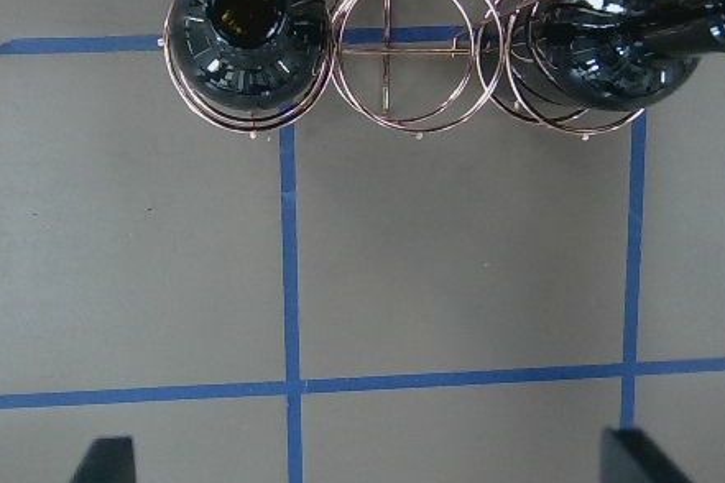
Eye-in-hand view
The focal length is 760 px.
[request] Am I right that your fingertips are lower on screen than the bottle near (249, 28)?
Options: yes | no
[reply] yes
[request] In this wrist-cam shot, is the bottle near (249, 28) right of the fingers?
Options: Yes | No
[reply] No
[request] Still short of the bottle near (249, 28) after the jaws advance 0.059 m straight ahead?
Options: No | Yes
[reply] Yes
